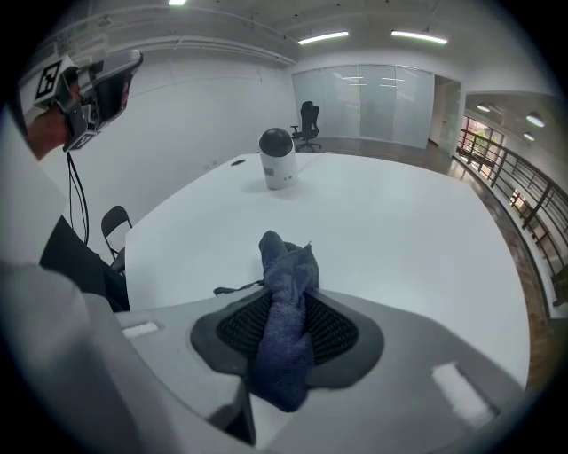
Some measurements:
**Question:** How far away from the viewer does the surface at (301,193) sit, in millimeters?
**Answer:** 232 mm

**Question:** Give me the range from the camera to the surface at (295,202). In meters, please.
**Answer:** 0.217 m

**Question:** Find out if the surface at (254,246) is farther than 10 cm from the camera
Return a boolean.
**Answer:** True

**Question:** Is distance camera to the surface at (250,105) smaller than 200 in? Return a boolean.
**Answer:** True

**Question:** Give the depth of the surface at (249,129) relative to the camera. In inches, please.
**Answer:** 108.4 in

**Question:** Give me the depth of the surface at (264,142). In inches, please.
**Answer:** 8.5 in

